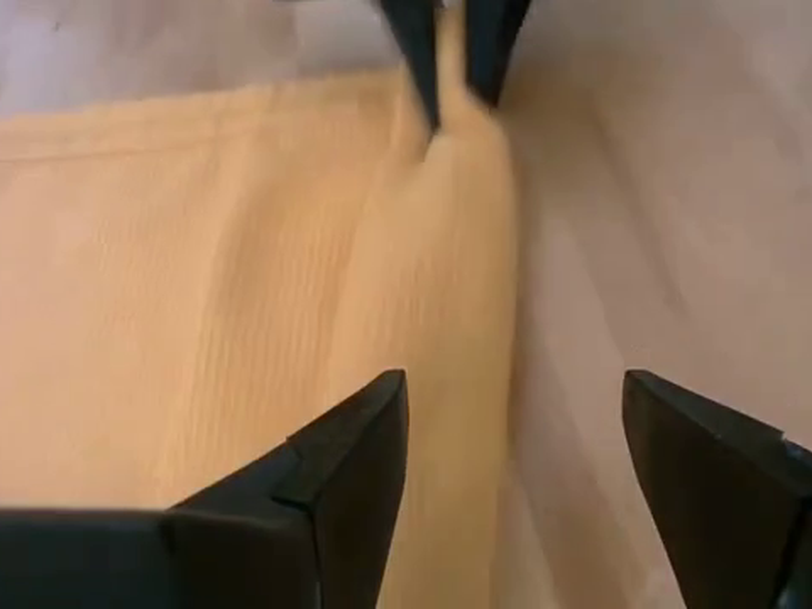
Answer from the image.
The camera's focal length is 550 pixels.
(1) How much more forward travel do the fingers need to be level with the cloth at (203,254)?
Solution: 15.0 centimeters
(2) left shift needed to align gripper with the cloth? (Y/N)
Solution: Y
